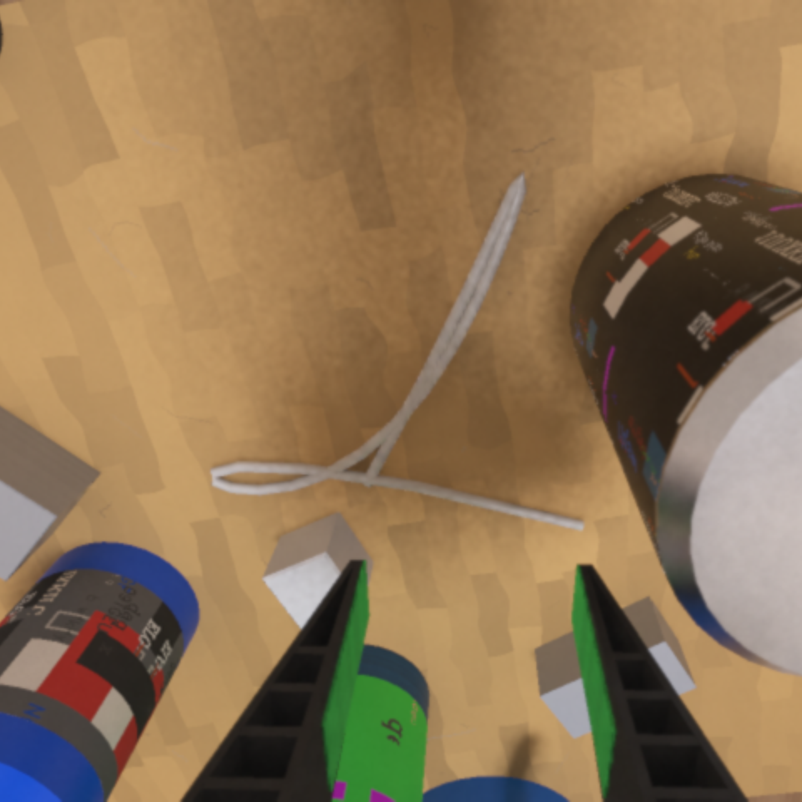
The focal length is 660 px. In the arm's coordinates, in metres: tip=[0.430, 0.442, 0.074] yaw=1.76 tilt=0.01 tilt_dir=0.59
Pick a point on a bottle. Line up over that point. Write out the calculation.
Bottle: at (64, 680)
Spot straight below the gripper: (472, 426)
Gap right in the image ≈ -0.113 m
Gap up in the image ≈ -0.054 m
Image right, in the arm's axes = (cos(yaw), sin(yaw)) = (cos(1.76), sin(1.76)) = (-0.188, 0.982)
Image up, in the arm's axes = (-sin(yaw), cos(yaw)) = (-0.982, -0.188)
Move = gap right × image right + gap up × image up = -0.113 × (-0.188, 0.982) + (-0.054) × (-0.982, -0.188) = (0.074, -0.101) m
Target = tip + move = (0.430, 0.442) + (0.074, -0.101) = (0.504, 0.341) m
Distance to move = √(0.074² + (-0.101)²) = 0.125 m
Lined up before the move (within 0.02 m)? 0.125 ≥ 0.02, so no
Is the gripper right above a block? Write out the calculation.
Block: at (311, 563)
Spot straight below the gripper: (472, 426)
Gap right in the image ≈ -0.050 m
Gap up in the image ≈ -0.037 m
Image right, in the arm's axes = (cos(yaw), sin(yaw)) = (cos(1.76), sin(1.76)) = (-0.188, 0.982)
Image up, in the arm's axes = (-sin(yaw), cos(yaw)) = (-0.982, -0.188)
Move = gap right × image right + gap up × image up = -0.050 × (-0.188, 0.982) + (-0.037) × (-0.982, -0.188) = (0.046, -0.042) m
Target = tip + move = (0.430, 0.442) + (0.046, -0.042) = (0.476, 0.400) m
Distance to move = √(0.046² + (-0.042)²) = 0.062 m
Lined up (within 0.02 m)? 0.062 ≥ 0.02, so no
